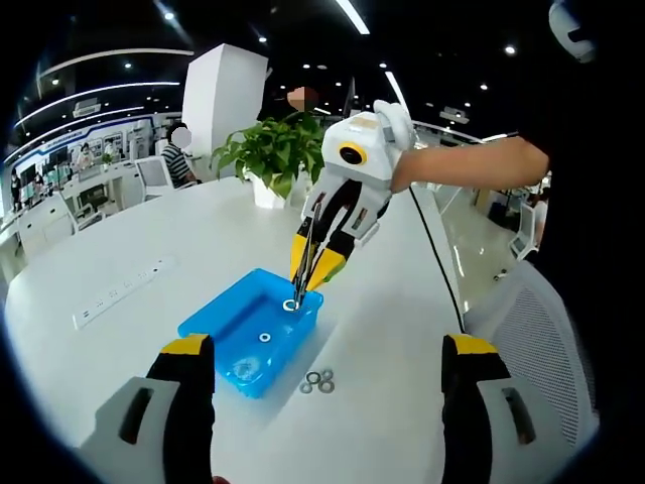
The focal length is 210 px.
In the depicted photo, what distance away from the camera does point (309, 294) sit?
0.956 ft

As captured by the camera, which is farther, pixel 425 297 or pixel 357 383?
pixel 425 297

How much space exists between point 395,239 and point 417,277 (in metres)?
0.19

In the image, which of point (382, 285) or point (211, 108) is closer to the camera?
point (382, 285)

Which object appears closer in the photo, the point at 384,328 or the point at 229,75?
the point at 384,328

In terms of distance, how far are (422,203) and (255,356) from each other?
1116 mm

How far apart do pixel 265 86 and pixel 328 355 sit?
14.196ft

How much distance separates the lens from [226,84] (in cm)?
223.0

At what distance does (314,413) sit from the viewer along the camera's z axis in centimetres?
17.9

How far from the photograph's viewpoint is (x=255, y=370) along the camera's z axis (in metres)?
0.22

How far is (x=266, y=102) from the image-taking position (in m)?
3.27

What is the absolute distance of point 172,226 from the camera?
1.722 feet

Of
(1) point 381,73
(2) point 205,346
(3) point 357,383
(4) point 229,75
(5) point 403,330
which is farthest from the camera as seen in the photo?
(1) point 381,73

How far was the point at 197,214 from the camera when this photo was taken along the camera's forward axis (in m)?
0.62

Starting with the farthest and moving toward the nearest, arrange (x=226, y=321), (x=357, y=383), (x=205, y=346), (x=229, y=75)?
(x=229, y=75) > (x=226, y=321) > (x=357, y=383) > (x=205, y=346)

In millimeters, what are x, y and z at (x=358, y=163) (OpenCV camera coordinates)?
(29, -74, 188)

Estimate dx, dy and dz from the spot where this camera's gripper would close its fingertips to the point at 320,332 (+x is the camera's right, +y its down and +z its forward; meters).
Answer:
(-0.012, 0.070, 0.175)

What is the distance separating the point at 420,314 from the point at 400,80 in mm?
4704

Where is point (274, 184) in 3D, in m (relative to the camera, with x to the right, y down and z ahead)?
(-0.157, -0.178, 0.610)

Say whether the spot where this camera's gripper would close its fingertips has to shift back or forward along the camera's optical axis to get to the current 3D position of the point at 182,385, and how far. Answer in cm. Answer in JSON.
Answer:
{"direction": "back", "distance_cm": 6.4}

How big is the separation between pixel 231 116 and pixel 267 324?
132.56 inches

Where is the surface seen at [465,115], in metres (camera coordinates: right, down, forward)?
(3.585, -3.321, 3.930)

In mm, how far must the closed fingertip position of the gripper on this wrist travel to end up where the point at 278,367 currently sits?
144

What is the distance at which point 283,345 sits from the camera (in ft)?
0.69

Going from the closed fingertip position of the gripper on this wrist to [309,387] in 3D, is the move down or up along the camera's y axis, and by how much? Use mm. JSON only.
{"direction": "down", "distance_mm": 112}

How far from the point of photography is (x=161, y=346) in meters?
0.21

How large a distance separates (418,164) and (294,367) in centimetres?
31.2
